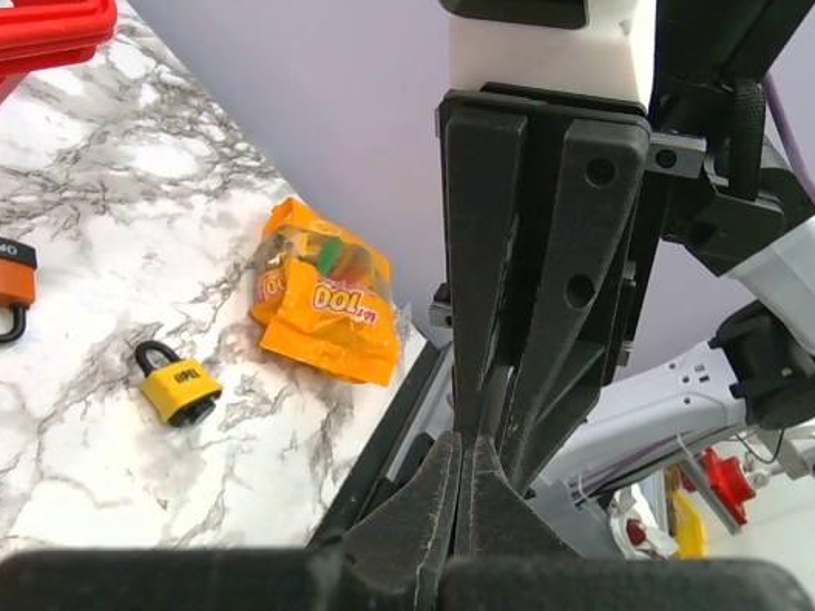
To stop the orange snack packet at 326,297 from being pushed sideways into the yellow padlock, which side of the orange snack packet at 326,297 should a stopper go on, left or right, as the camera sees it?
left
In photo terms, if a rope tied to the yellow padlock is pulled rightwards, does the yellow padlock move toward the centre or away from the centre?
toward the centre
